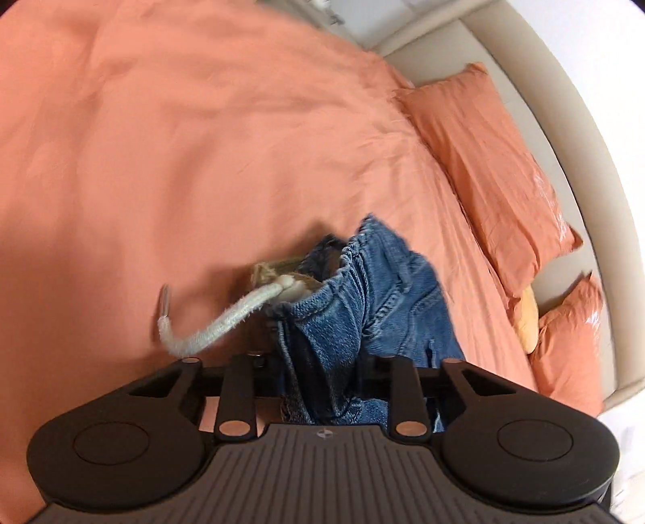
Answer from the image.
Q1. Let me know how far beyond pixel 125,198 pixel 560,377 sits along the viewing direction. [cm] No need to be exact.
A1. about 67 centimeters

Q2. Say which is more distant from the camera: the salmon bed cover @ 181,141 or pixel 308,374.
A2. the salmon bed cover @ 181,141

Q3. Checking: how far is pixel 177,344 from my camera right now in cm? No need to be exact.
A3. about 12 centimeters

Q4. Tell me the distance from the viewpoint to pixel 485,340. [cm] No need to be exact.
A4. about 49 centimeters

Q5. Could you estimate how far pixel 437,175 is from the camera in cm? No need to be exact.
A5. about 66 centimeters

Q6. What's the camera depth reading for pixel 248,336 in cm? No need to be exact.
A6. about 15 centimeters

